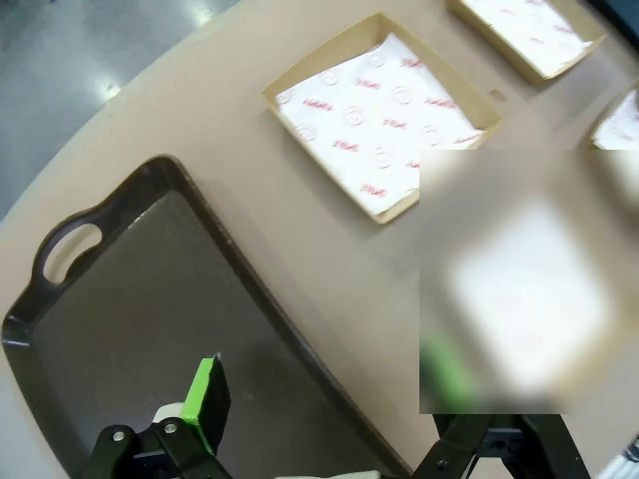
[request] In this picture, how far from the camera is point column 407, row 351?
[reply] about 25.1 centimeters
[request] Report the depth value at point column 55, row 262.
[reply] about 28.8 centimeters
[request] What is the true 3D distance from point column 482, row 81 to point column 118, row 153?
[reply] about 34.1 centimeters
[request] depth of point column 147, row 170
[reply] about 27.4 centimeters
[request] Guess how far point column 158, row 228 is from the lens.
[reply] about 28.3 centimeters
